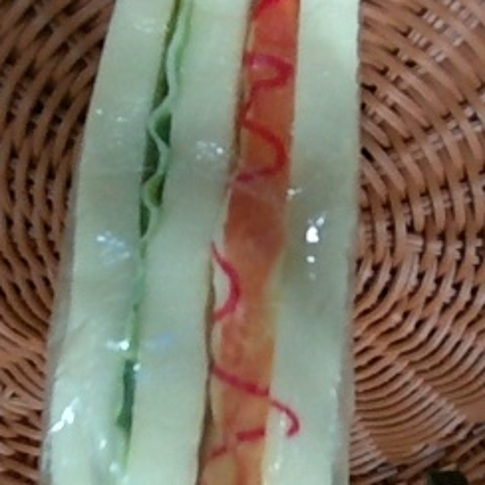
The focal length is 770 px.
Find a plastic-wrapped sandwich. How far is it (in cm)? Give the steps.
Location: (197, 418)
Endpoints: (54, 326), (348, 343)
Size in pixels = sqrt((348 - 54)**2 + (343 - 326)**2) = 294 px
True size ~ 5.5 cm
Depth = focal length * true size / size in pixels = 770 * 5.5 / 294 = 14.4 cm
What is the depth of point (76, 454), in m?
0.137
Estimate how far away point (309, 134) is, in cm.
14.1
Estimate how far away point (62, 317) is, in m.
0.145
